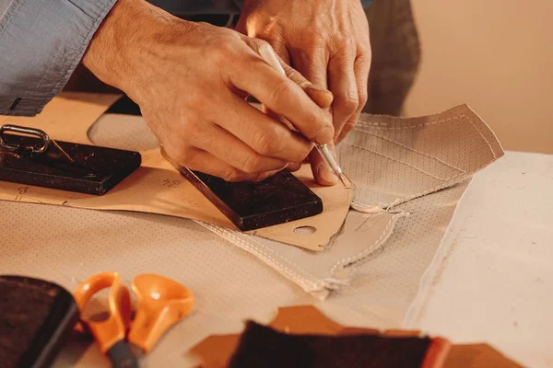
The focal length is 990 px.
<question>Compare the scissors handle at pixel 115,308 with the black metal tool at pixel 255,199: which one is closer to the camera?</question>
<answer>The scissors handle.</answer>
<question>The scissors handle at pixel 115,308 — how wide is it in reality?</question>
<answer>3 cm.</answer>
